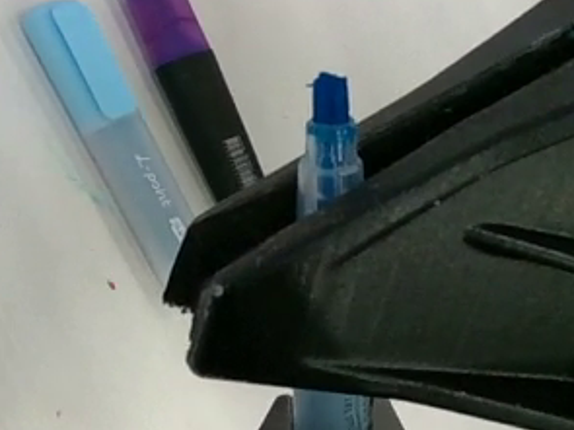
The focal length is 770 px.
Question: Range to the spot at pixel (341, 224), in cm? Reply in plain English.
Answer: In this image, the depth of the spot at pixel (341, 224) is roughly 9.0 centimetres.

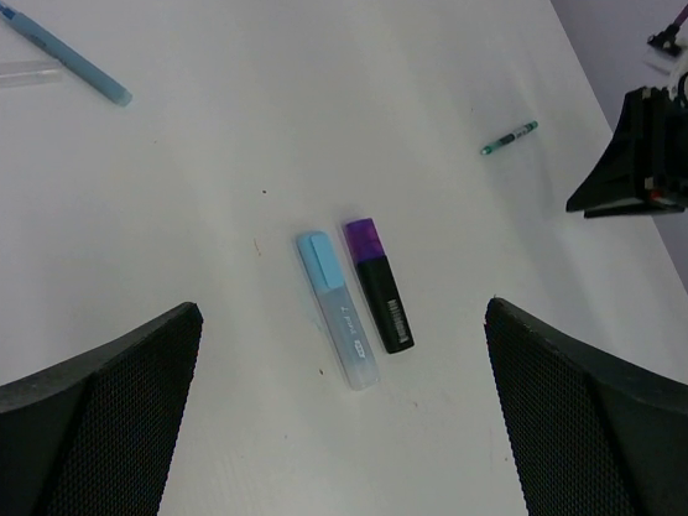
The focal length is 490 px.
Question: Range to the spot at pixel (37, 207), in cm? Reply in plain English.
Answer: In this image, the depth of the spot at pixel (37, 207) is roughly 28.0 centimetres.

